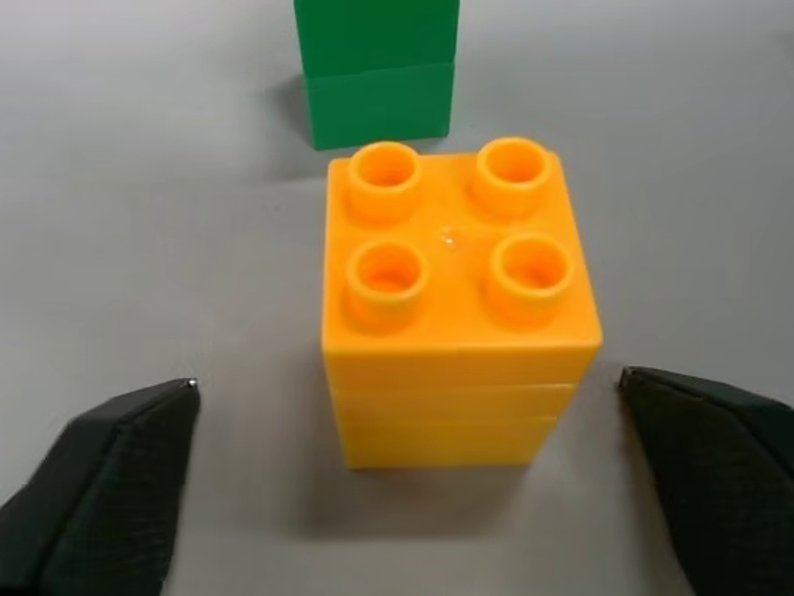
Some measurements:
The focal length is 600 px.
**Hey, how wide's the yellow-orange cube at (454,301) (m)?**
0.030 m

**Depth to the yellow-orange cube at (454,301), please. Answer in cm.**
6.8 cm

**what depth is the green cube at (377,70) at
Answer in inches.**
4.5 in

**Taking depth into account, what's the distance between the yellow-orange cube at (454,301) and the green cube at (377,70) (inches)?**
2.7 in

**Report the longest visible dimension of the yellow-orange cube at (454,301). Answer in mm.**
44 mm

